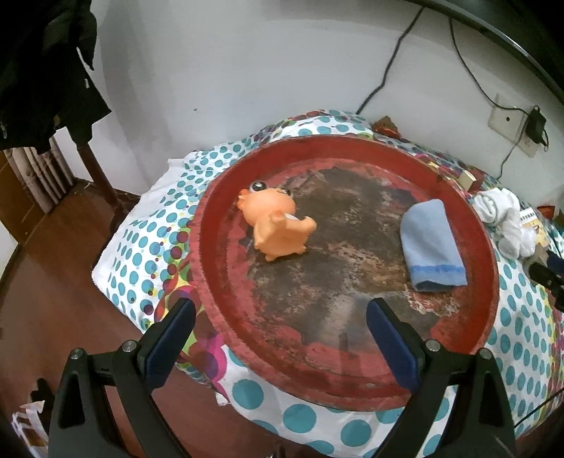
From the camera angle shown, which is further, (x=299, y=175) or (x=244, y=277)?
(x=299, y=175)

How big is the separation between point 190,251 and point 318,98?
430mm

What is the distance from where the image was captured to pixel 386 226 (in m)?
0.23

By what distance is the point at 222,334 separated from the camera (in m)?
0.13

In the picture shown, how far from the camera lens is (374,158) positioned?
29.8 cm

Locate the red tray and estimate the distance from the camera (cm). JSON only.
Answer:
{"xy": [219, 226], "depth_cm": 22.5}

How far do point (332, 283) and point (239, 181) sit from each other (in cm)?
15.9

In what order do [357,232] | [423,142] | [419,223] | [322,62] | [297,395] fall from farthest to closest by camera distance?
1. [423,142]
2. [322,62]
3. [357,232]
4. [419,223]
5. [297,395]

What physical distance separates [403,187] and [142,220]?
496 millimetres

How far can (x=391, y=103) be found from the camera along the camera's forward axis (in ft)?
1.13

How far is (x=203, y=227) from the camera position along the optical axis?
0.620ft

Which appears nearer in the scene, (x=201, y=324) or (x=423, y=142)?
(x=201, y=324)

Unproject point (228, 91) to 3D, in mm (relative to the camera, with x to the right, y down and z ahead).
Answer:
(-137, -382, 456)

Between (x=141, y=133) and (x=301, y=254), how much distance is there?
0.88 meters

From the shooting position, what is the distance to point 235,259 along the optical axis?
20.6cm

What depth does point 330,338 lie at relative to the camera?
6.26 inches

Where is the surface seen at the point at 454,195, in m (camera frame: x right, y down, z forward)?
(0.236, -0.060, 0.221)

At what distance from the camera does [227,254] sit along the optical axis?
209mm
